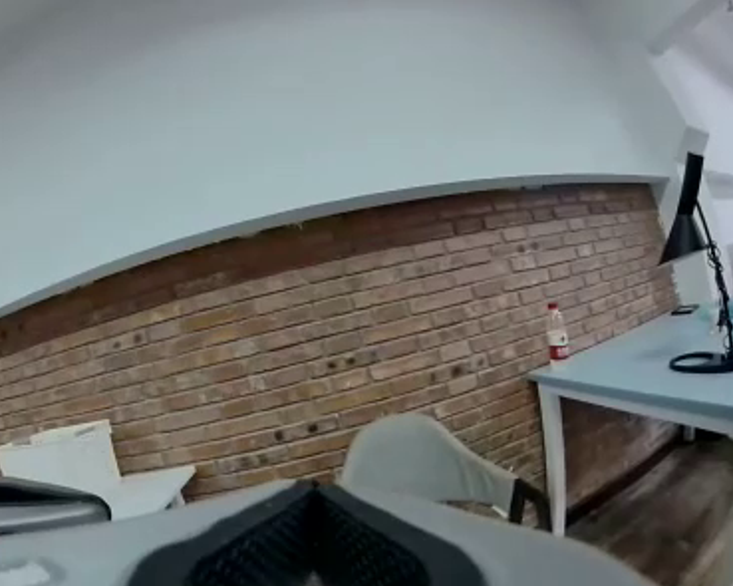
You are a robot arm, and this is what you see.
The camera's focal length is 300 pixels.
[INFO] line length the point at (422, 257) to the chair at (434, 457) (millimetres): 619
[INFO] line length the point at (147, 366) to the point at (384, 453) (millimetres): 771
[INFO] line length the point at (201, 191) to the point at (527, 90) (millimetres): 1290
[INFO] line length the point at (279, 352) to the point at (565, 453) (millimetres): 1175
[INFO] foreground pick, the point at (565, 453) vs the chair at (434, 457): chair at (434, 457)
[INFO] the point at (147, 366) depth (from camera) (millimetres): 767
